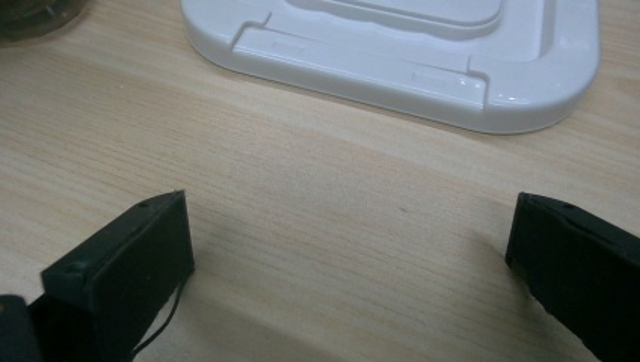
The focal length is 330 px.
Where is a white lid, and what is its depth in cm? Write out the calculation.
Position in the image: (408, 71)
Opposite edges: (224, 67), (596, 67)
Size in pixels = 596 - 224 = 372 px
Actual size ~ 13.7 cm
Distance from the camera = focal length * actual size / size in pixels = 330 * 13.7 / 372 = 12.2 cm
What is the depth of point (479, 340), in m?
0.086
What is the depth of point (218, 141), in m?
0.116
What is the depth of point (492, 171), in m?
0.110
